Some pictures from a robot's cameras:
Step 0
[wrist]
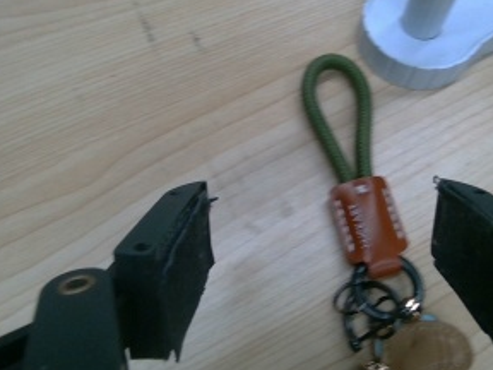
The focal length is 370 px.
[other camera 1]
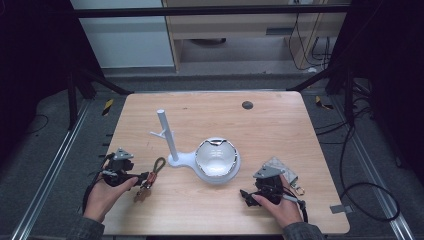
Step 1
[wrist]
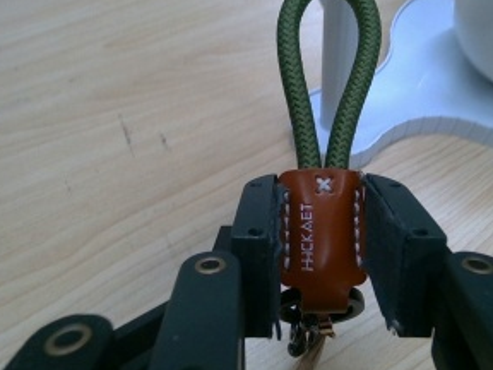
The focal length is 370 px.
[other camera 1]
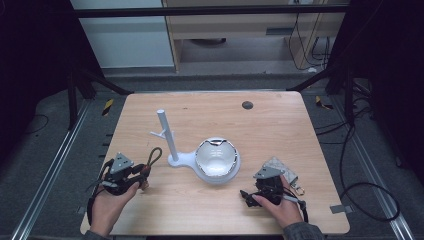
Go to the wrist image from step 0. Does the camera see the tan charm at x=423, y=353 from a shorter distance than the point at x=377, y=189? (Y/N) Y.
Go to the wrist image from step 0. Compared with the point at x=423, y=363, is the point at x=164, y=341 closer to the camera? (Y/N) Y.
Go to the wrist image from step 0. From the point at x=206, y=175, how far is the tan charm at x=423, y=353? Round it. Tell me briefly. ~4 inches
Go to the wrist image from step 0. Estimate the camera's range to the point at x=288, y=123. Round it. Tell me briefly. I'd estimate 7 inches.
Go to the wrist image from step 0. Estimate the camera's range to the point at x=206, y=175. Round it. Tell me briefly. Roughly 7 inches from the viewpoint.
